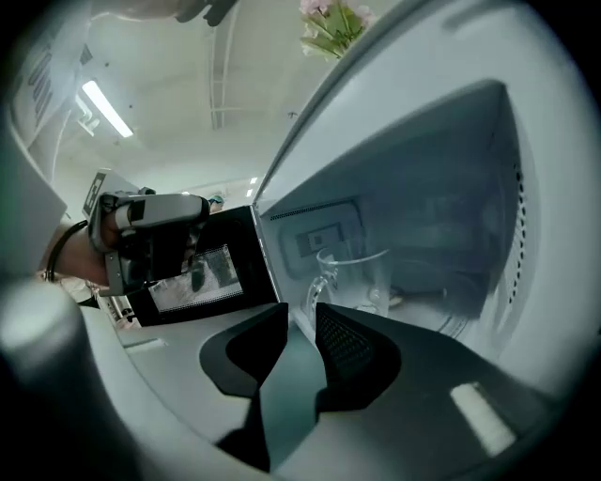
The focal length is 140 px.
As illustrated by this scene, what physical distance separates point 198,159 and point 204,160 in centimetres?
13.1

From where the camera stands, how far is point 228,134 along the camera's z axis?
101.49 inches

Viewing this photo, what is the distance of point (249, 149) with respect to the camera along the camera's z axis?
9.367 ft

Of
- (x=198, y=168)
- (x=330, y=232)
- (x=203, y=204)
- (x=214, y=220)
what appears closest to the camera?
(x=203, y=204)

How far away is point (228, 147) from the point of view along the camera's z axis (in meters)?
2.663

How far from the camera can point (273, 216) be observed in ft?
0.882

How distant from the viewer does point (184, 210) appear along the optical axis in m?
0.117

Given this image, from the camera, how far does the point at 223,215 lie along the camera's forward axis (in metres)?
0.245

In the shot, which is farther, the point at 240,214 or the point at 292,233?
the point at 292,233

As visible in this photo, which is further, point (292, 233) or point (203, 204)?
point (292, 233)

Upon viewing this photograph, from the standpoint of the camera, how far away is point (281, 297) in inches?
11.38

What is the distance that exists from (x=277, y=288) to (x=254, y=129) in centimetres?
378.6

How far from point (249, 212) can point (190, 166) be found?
3.476 meters

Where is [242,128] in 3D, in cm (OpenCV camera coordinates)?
(-134.6, -252.6, 266.2)

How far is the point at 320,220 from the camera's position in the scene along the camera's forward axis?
1.037 ft

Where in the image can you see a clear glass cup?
[355,274]

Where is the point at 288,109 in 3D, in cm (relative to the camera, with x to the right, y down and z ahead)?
(-28.3, -294.0, 259.3)

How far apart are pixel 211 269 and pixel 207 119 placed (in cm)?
355.5
